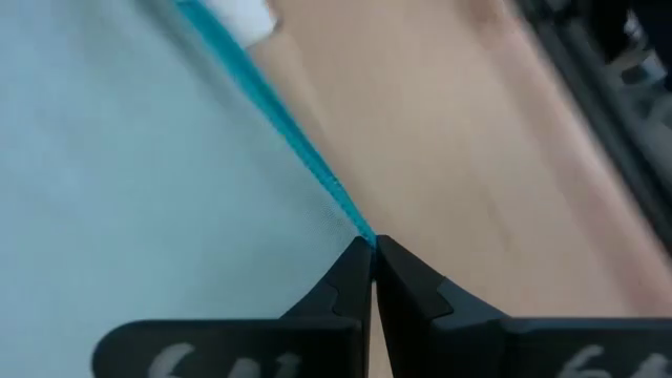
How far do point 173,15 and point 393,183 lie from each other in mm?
127

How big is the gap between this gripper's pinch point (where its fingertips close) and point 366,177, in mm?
39

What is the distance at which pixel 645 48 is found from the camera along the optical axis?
0.14 meters

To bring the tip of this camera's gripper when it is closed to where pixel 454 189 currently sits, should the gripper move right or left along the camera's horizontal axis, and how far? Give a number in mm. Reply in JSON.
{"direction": "right", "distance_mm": 36}

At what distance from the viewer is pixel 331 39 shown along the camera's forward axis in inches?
5.93

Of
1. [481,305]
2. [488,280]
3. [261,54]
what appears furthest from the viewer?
[261,54]

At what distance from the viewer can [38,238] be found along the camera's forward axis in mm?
138

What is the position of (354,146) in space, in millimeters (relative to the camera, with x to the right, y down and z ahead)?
(6, -19, 141)

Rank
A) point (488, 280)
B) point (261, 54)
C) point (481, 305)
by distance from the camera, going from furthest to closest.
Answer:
1. point (261, 54)
2. point (488, 280)
3. point (481, 305)

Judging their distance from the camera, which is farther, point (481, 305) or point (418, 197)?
point (418, 197)

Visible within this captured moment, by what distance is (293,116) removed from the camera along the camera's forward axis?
14.5cm

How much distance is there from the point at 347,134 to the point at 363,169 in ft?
0.05

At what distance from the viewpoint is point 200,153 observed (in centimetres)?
14.3

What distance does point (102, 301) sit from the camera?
0.13 m

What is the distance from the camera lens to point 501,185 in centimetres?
13.7

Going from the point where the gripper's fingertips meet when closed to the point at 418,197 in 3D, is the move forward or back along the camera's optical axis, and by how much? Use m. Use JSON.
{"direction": "forward", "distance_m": 0.027}

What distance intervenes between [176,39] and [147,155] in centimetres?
5.5

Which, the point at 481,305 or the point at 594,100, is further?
the point at 594,100

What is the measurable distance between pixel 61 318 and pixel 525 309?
0.591 ft

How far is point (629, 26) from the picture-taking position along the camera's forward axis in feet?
0.48

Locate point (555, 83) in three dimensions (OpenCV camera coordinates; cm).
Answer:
(9.3, -4.7, 14.4)

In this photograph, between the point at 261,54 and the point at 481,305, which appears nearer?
the point at 481,305

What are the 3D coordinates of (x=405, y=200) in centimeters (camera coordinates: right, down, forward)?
(2.7, 0.3, 13.7)

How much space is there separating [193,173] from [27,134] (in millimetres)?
77

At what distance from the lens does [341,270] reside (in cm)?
7.9

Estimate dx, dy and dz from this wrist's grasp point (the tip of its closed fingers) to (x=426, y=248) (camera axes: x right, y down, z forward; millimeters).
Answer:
(24, 3, 24)

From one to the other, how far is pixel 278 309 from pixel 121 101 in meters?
0.11
